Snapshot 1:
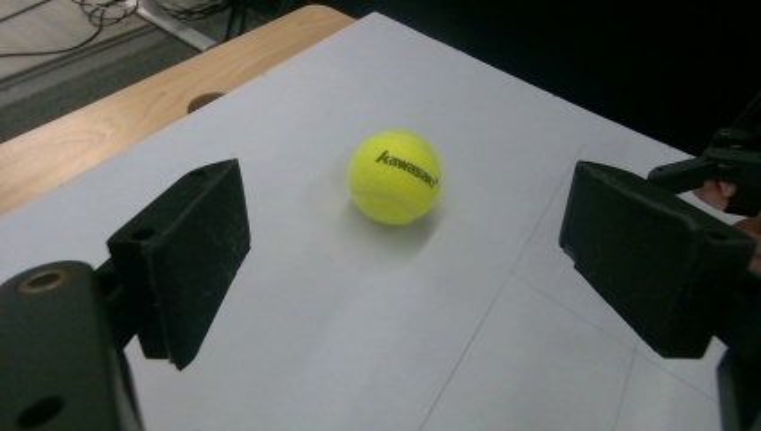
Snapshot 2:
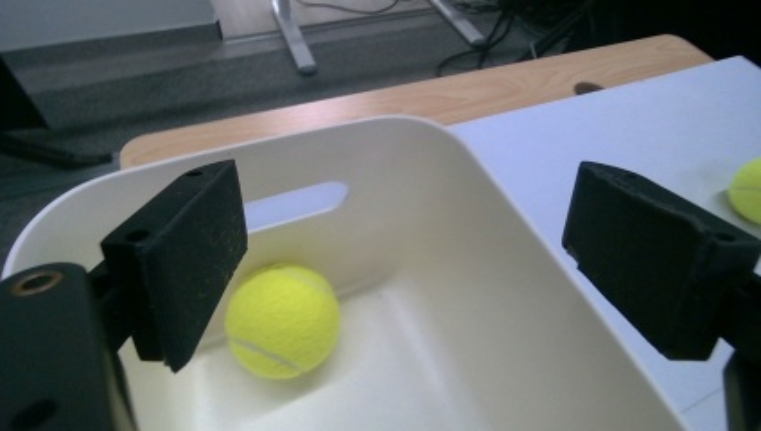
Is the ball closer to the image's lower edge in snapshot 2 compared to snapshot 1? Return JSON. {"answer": "yes"}
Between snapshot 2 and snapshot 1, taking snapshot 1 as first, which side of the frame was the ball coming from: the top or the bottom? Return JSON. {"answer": "the top"}
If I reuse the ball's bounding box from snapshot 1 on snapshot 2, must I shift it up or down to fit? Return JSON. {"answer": "down"}
